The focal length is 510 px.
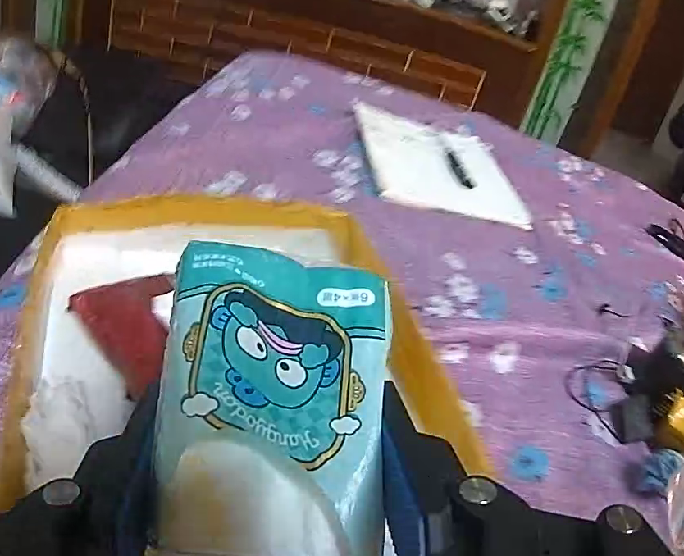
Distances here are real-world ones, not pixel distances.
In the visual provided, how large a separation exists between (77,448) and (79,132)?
3.173 feet

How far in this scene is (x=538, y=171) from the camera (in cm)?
62.2

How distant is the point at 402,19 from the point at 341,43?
0.527ft

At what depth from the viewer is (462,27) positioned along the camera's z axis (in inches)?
43.09

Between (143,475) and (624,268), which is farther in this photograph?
(624,268)

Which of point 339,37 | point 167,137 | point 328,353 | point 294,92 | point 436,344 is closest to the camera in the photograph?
point 328,353

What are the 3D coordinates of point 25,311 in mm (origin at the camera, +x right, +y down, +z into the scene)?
(-141, 16, 195)

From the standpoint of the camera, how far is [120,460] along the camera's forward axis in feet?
0.270

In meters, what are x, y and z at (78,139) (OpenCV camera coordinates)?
(-0.556, -0.298, 0.940)

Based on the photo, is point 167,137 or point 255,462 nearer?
point 255,462

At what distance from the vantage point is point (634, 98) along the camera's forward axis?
13.489 ft

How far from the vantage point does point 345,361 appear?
111mm

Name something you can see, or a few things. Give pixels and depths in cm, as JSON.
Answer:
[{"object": "teal cartoon-printed tissue pack", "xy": [275, 416], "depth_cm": 9.8}, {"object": "yellow tray", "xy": [426, 358], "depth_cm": 25.2}]

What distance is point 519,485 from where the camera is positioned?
0.257 metres

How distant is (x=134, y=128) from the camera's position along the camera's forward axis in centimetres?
102.1

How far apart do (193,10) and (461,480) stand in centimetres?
127.5

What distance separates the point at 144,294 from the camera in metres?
0.236

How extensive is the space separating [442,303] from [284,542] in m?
0.290
